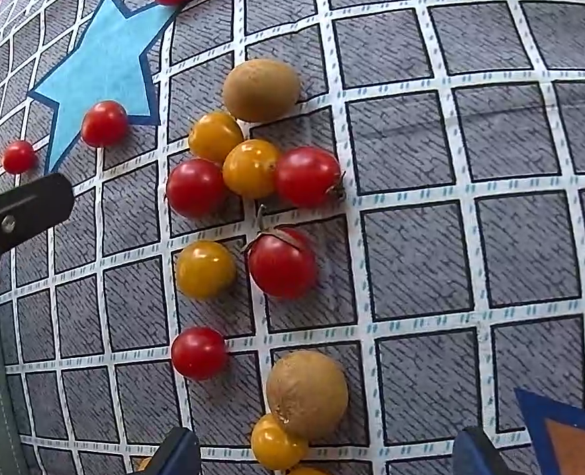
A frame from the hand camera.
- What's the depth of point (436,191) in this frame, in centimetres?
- ~13.3 centimetres
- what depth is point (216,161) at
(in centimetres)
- ~14.8 centimetres
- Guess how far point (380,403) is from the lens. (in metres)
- ~0.125 metres
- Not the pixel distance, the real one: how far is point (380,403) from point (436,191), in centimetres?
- ~7.5 centimetres
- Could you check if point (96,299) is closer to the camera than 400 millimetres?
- yep
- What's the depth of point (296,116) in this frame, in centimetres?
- ~15.4 centimetres
